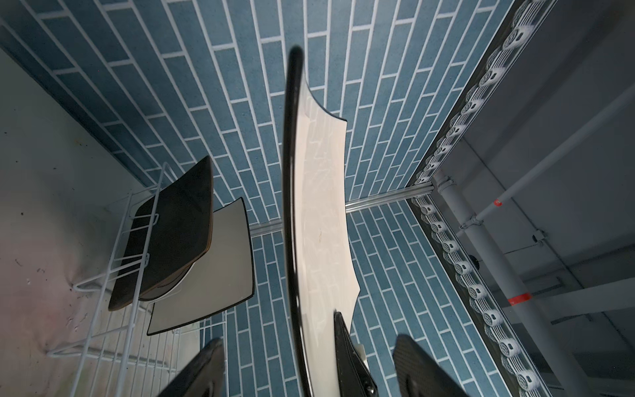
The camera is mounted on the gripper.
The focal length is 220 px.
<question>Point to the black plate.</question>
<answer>x=172, y=233</answer>
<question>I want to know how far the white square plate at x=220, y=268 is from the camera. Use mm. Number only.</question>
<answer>429</answer>
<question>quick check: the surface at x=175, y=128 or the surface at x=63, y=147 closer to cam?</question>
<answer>surface at x=63, y=147</answer>
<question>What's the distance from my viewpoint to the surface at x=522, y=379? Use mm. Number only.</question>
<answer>637</answer>
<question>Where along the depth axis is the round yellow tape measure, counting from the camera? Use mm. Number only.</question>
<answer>No round yellow tape measure in view.</answer>
